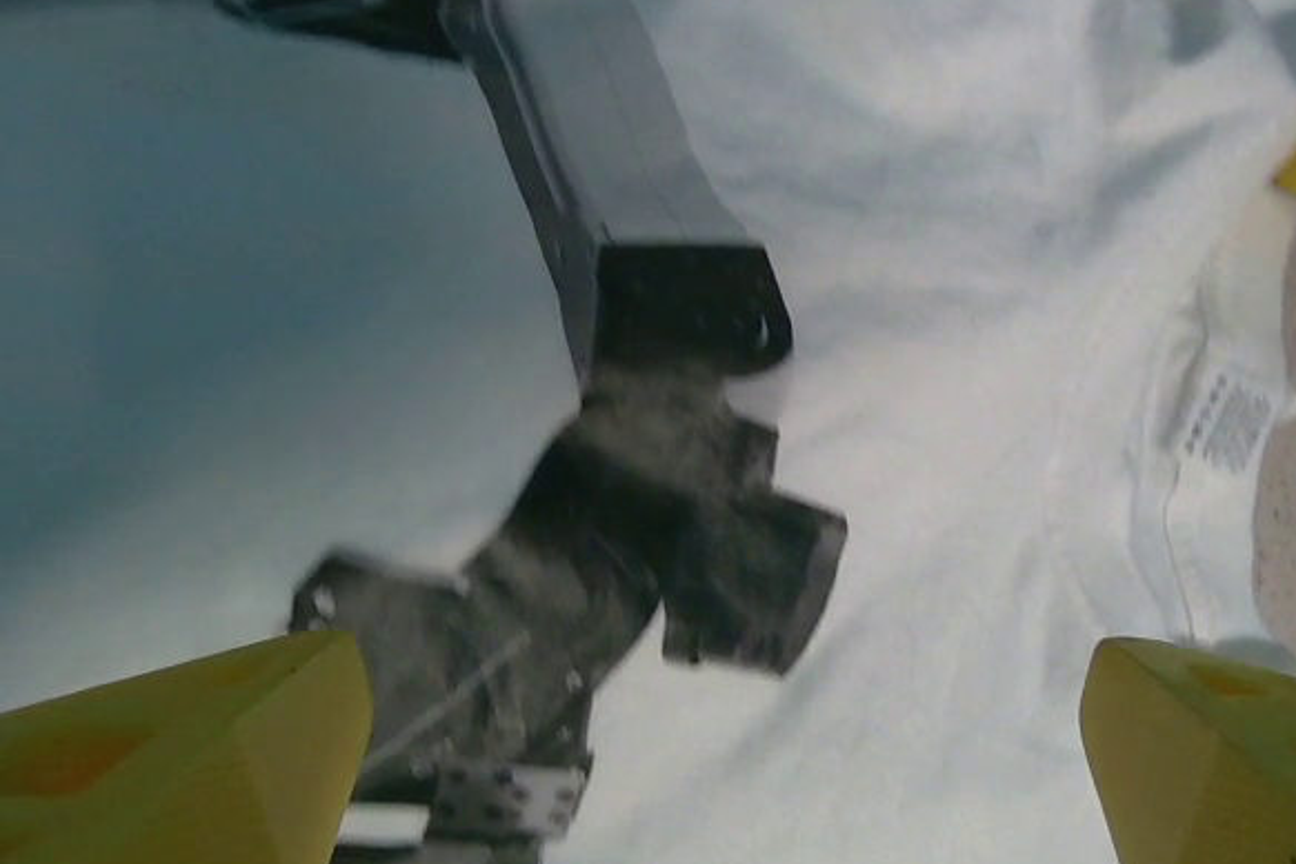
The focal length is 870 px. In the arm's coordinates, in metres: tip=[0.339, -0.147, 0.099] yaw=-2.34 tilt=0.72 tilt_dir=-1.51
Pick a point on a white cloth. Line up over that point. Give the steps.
White cloth: at (278, 318)
Going straight down, the gripper lands at: (539, 576)
Gap right in the picture ≈ -0.041 m
Gap up in the picture ≈ 0.042 m
Picture right, in the arm's axes = (cos(yaw), sin(yaw)) = (cos(-2.34), sin(-2.34)) = (-0.696, -0.718)
Picture up, in the arm's axes = (-sin(yaw), cos(yaw)) = (0.718, -0.696)
Move = gap right · picture right + gap up · picture up = -0.041 · (-0.696, -0.718) + 0.042 · (0.718, -0.696) = (0.059, 0.000) m
New position = tip + move = (0.339, -0.147) + (0.059, 0.000) = (0.398, -0.147) m
Distance to move = √(0.059² + 0.000²) = 0.059 m
Lined up before moving (within 0.02 m)? 0.059 ≥ 0.02, so no
